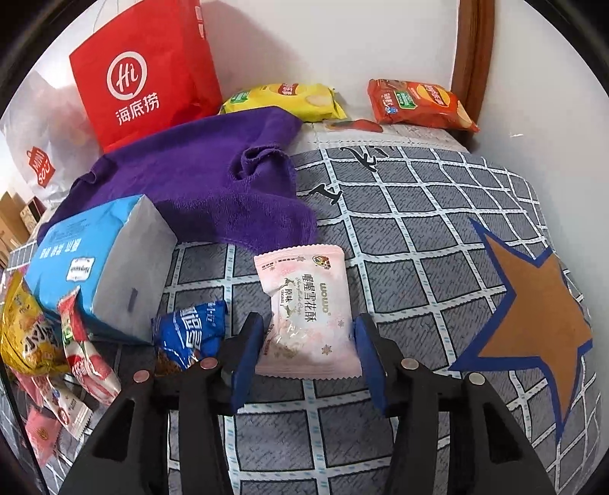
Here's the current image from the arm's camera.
Pixel (306,96) is at a depth of 28.5 centimetres.
Pixel (467,354) lies at roughly 10.2 centimetres from the camera.
The range from the camera to pixel (362,401) is 9.8 centimetres.
The depth of pixel (334,150) is 22.2 centimetres.
The range from the camera to pixel (182,296) is 13.9 centimetres.
Measured from the camera, pixel (319,222) is 16.6 centimetres away.
The z-distance from the camera to pixel (171,154) is 26.9 centimetres.
The segment joining pixel (182,296) and pixel (362,401) has a length of 12.5 centimetres.
